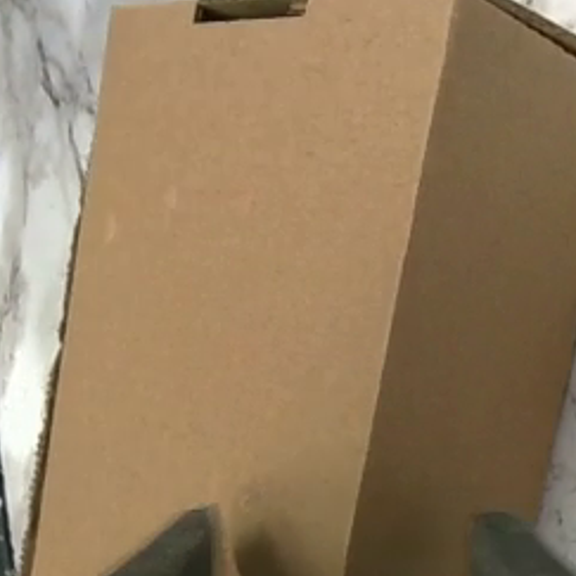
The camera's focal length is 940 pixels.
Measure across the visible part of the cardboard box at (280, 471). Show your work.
True size ≈ 10.2 cm
Endpoints: (47, 435), (537, 511)
Size in the image = sqrt((537 - 47)^2 + (511 - 435)^2) = 496 px
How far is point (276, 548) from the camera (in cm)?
14.9
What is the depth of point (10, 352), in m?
0.321
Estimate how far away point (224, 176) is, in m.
0.158
